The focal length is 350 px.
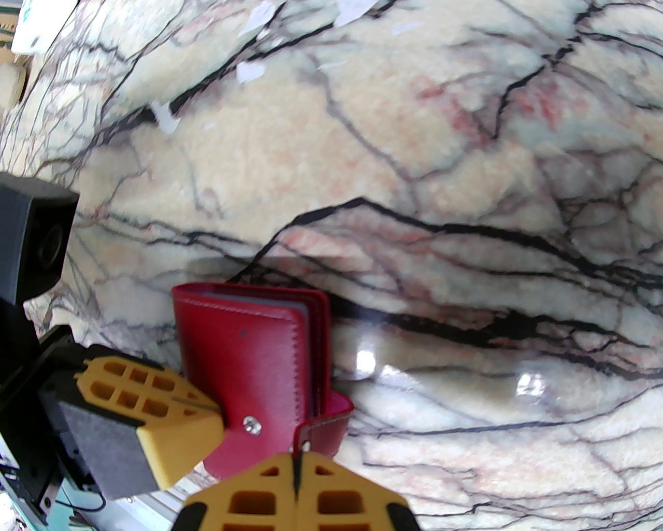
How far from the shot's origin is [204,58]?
14.4 cm

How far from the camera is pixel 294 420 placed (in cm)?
11.6

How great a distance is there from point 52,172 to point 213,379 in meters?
0.252

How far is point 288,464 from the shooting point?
77 millimetres

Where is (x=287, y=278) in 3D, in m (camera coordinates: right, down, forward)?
(-0.005, 0.004, 0.141)

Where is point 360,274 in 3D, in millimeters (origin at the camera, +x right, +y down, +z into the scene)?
(22, 2, 126)

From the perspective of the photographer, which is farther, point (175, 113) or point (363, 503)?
point (175, 113)

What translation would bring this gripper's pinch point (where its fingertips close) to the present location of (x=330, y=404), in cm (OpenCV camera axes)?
(1.0, 0.4, 3.9)

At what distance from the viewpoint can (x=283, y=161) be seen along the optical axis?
13.3 centimetres

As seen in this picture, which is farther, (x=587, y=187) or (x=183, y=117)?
(x=183, y=117)

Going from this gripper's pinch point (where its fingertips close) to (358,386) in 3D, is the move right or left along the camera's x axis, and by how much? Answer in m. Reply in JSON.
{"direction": "right", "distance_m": 0.022}

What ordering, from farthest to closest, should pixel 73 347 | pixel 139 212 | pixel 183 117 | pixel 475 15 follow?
pixel 139 212
pixel 183 117
pixel 73 347
pixel 475 15

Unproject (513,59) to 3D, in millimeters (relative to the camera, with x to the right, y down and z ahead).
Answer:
(74, -72, 84)

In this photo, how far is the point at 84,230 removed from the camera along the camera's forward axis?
21.8 cm

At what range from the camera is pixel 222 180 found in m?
0.149

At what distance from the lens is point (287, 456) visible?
82 millimetres

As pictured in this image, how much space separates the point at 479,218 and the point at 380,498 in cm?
8.8

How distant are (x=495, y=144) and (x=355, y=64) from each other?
5.9 centimetres

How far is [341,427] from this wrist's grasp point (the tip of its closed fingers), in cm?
3.0

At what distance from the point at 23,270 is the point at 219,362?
0.085 meters

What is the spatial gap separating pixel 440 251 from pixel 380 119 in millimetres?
51

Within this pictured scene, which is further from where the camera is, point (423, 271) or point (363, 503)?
point (423, 271)

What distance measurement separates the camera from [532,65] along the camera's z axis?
81 mm

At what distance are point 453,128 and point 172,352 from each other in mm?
176

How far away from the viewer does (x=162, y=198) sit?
0.558ft

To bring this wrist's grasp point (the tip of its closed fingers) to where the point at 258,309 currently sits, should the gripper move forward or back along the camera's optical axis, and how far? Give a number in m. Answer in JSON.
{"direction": "forward", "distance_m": 0.026}

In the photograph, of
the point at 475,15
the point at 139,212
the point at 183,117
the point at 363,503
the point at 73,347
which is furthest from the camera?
the point at 139,212
